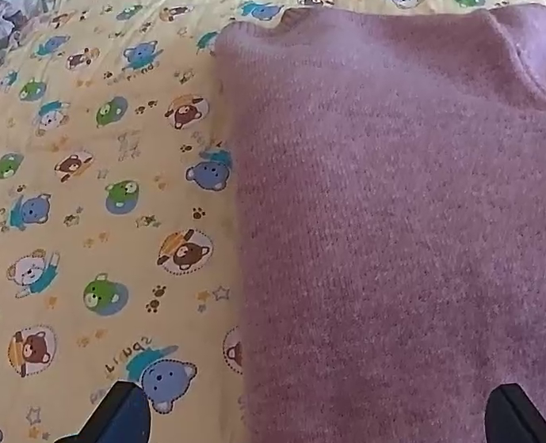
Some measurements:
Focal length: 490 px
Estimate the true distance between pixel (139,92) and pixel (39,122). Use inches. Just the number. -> 3.4
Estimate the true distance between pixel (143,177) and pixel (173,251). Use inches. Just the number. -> 2.6
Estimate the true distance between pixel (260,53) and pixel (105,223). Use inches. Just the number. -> 5.3
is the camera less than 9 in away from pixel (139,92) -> No
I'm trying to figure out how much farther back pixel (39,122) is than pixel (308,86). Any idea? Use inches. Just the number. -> 5.1
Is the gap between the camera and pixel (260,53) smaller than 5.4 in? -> No
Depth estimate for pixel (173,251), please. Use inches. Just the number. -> 10.6
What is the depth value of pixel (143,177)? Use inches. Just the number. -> 12.2
